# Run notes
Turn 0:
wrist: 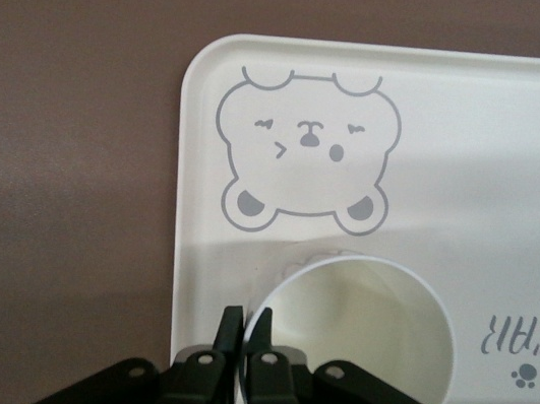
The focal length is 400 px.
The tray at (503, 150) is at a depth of 22.9 centimeters.
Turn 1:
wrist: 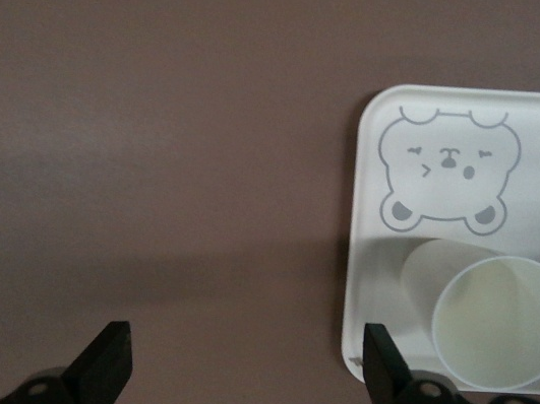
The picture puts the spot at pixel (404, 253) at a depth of 29.1 centimeters.
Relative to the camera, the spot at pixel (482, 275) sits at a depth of 29.2 centimeters.
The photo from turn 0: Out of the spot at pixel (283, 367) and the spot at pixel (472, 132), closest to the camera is the spot at pixel (283, 367).
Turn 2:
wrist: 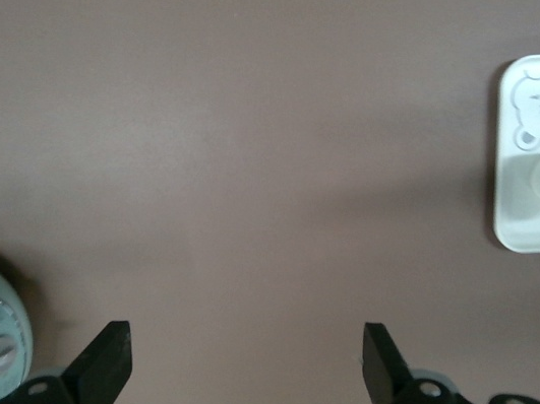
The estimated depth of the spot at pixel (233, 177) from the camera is 46.6 centimeters.
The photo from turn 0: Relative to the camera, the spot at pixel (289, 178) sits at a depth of 22.0 centimeters.
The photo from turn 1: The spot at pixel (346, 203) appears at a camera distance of 28.9 centimeters.
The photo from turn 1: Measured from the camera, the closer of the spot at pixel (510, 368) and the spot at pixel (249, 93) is the spot at pixel (510, 368).
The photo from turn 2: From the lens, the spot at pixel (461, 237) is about 46.7 centimeters away.
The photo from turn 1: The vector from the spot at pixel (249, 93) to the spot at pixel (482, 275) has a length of 21.8 centimeters.
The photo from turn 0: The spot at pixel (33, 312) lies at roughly 21.7 centimeters from the camera.
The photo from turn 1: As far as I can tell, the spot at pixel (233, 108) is 28.0 centimeters from the camera.
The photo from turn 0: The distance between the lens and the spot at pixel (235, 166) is 21.8 centimeters.
